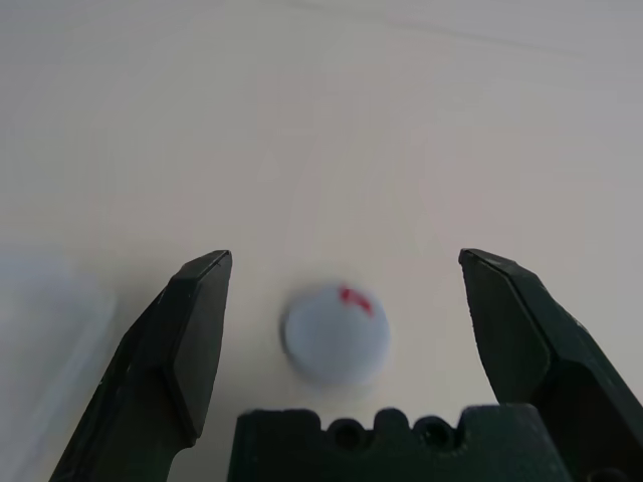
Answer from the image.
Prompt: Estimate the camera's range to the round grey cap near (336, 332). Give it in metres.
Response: 0.182 metres

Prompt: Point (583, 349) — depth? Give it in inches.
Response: 2.9 inches

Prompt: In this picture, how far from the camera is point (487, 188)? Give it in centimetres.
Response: 24.4 centimetres

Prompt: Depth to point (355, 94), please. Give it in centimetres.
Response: 29.5 centimetres

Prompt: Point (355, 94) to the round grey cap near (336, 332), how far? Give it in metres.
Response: 0.191 metres

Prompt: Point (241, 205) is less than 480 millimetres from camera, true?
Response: Yes

